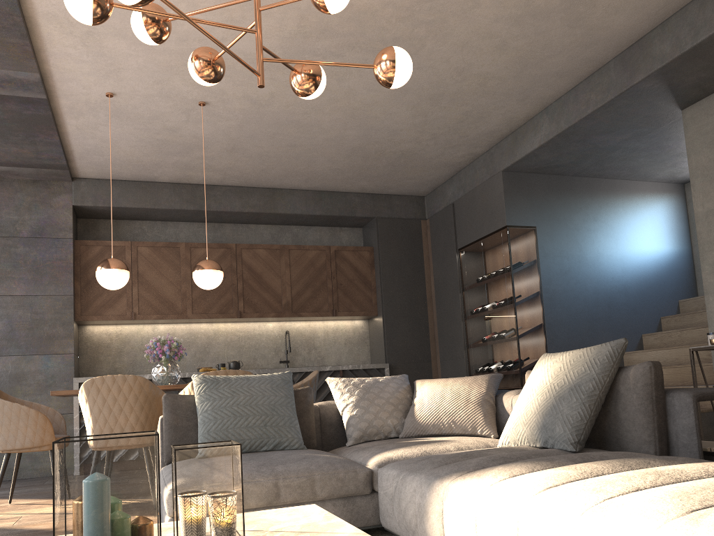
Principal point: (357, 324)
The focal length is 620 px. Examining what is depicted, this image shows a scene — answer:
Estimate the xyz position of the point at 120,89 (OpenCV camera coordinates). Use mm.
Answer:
(-1819, -1802, 4731)

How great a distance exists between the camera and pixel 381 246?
24.6 feet

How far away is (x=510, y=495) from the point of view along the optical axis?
170cm

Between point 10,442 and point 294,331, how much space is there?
3857 mm

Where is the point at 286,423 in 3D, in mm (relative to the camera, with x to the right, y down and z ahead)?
(-346, 488, 3042)

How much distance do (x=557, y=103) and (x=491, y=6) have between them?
1.63m

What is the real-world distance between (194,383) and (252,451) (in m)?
0.49

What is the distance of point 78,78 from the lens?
4.54 meters

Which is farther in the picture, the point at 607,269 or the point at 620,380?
the point at 607,269

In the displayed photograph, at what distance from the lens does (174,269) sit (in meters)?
6.83

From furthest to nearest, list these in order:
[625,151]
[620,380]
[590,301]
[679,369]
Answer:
[590,301] > [625,151] > [679,369] > [620,380]

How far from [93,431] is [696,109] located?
5.04 metres

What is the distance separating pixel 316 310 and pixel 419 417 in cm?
417

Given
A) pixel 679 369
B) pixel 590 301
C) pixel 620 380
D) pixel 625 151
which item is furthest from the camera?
pixel 590 301

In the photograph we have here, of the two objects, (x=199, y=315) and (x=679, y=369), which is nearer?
(x=679, y=369)

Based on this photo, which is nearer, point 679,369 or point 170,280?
point 679,369

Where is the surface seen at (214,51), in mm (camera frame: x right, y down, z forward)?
(-733, -1400, 3166)

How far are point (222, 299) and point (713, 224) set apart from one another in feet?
15.9

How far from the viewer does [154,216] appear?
6.97 m

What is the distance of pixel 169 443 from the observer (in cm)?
306

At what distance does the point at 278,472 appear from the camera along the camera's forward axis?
251cm

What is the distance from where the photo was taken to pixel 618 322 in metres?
6.43

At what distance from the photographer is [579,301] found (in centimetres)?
630
